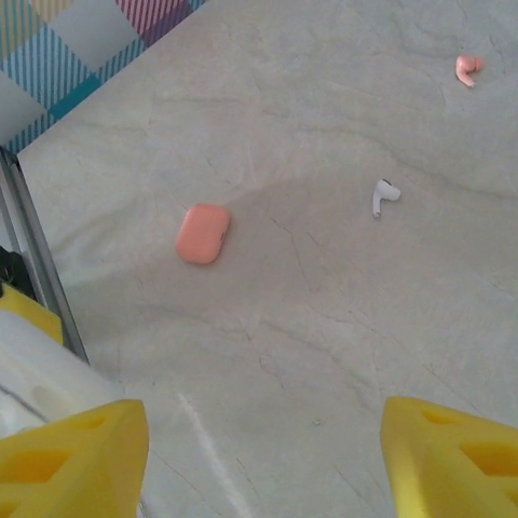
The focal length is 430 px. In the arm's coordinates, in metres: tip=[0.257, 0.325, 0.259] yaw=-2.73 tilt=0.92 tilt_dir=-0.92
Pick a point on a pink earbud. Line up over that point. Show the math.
Pink earbud: at (468, 69)
Spot straight below the gripper: (363, 442)
Gap right in the picture: about 0.129 m
Gap up in the picture: about 0.309 m
Picture right, in the arm's axes = (cos(yaw), sin(yaw)) = (cos(-2.73), sin(-2.73)) = (-0.916, -0.400)
Picture up, in the arm's axes = (-sin(yaw), cos(yaw)) = (0.400, -0.916)
Move = gap right * picture right + gap up * picture up = 0.129 * (-0.916, -0.400) + 0.309 * (0.400, -0.916) = (0.005, -0.335) m
New position = tip + move = (0.257, 0.325) + (0.005, -0.335) = (0.262, -0.010) m
Distance to move = sqrt(0.005^2 + (-0.335)^2) = 0.335 m
Lined up before the move (within 0.02 m)? 0.335 >= 0.02, so no
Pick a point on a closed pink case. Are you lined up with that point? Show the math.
Closed pink case: at (203, 233)
Spot straight below the gripper: (363, 442)
Gap right in the picture: about -0.129 m
Gap up in the picture: about 0.185 m
Picture right, in the arm's axes = (cos(yaw), sin(yaw)) = (cos(-2.73), sin(-2.73)) = (-0.916, -0.400)
Picture up, in the arm's axes = (-sin(yaw), cos(yaw)) = (0.400, -0.916)
Move = gap right * picture right + gap up * picture up = -0.129 * (-0.916, -0.400) + 0.185 * (0.400, -0.916) = (0.192, -0.118) m
New position = tip + move = (0.257, 0.325) + (0.192, -0.118) = (0.449, 0.207) m
Distance to move = sqrt(0.192^2 + (-0.118)^2) = 0.225 m
Lined up (within 0.02 m)? 0.225 >= 0.02, so no
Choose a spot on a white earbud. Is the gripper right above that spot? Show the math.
White earbud: at (383, 196)
Spot straight below the gripper: (363, 442)
Gap right in the picture: about 0.038 m
Gap up in the picture: about 0.196 m
Picture right, in the arm's axes = (cos(yaw), sin(yaw)) = (cos(-2.73), sin(-2.73)) = (-0.916, -0.400)
Picture up, in the arm's axes = (-sin(yaw), cos(yaw)) = (0.400, -0.916)
Move = gap right * picture right + gap up * picture up = 0.038 * (-0.916, -0.400) + 0.196 * (0.400, -0.916) = (0.044, -0.195) m
New position = tip + move = (0.257, 0.325) + (0.044, -0.195) = (0.301, 0.130) m
Distance to move = sqrt(0.044^2 + (-0.195)^2) = 0.200 m
Lined up (within 0.02 m)? 0.200 >= 0.02, so no
